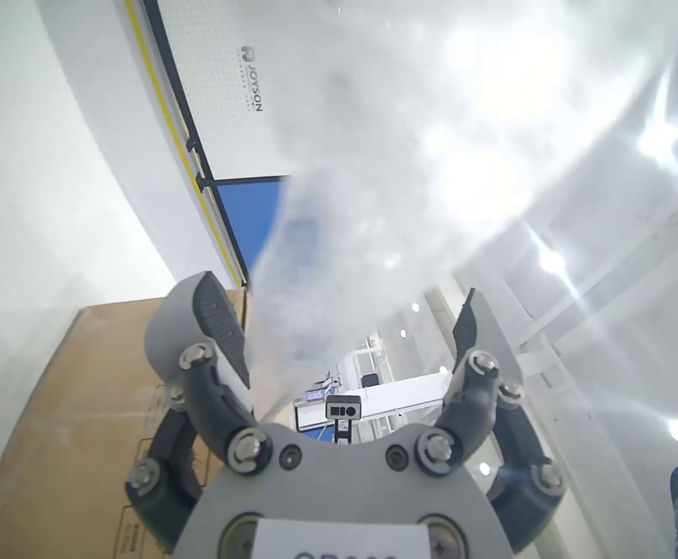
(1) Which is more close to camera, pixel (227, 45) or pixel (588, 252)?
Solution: Pixel (227, 45) is closer to the camera.
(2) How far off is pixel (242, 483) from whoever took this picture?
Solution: Roughly 5 cm.
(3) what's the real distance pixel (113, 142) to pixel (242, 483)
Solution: About 172 cm.
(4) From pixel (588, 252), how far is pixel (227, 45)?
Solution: 470 cm or so.
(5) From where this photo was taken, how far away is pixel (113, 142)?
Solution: It's about 116 cm away.
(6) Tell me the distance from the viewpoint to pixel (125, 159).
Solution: Around 124 cm.
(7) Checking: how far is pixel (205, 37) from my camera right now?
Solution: Approximately 146 cm.
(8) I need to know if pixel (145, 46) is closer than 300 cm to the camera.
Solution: Yes.
